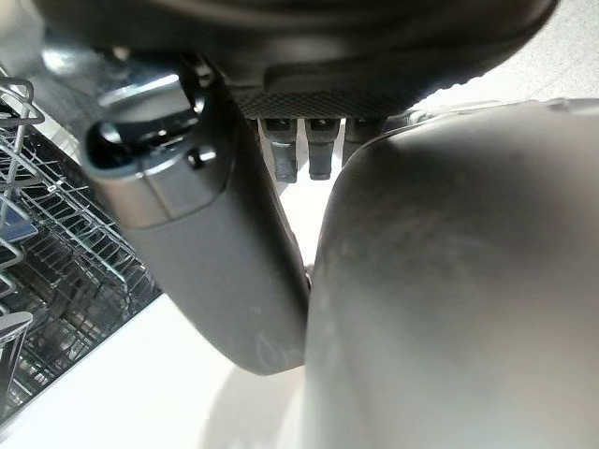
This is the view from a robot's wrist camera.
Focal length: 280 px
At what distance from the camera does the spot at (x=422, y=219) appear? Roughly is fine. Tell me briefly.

Roughly 3 inches.

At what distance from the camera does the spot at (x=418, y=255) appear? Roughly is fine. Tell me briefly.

Roughly 3 inches.

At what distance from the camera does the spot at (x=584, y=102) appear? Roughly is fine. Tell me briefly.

Roughly 5 inches.

